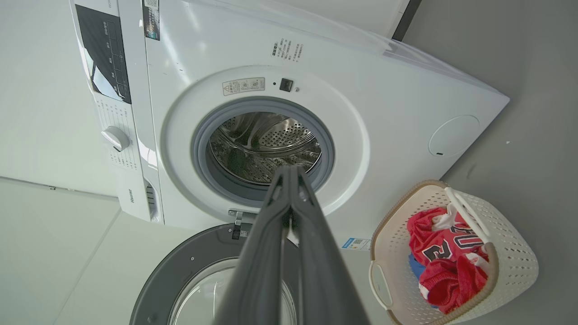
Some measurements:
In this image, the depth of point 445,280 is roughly 42.3 cm.
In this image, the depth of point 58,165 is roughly 122.2 cm.
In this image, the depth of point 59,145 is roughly 112.9 cm.
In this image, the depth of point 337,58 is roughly 37.1 cm.
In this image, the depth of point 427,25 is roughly 75.2 cm.
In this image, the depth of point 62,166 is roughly 122.7 cm.
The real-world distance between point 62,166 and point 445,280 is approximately 179.3 cm.
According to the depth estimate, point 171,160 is 51.6 cm from the camera.
